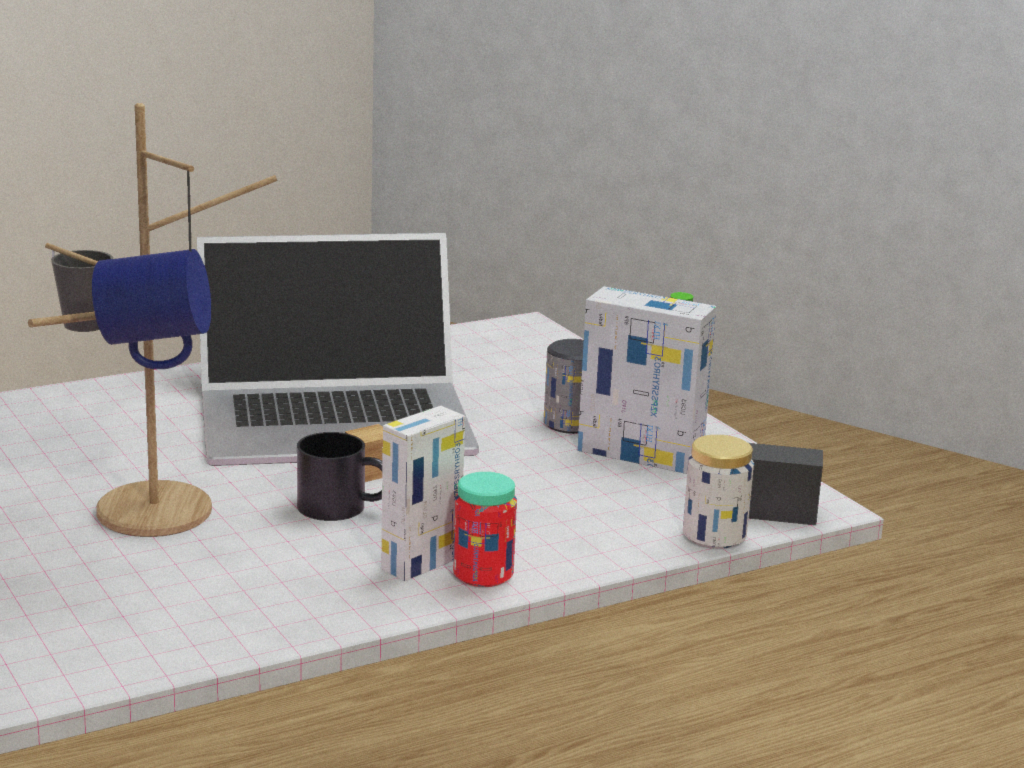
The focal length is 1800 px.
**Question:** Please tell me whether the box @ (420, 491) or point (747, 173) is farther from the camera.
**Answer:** Point (747, 173).

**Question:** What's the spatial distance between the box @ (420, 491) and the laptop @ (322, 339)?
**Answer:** 0.58 m.

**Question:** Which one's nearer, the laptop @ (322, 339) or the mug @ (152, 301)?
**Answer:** The mug.

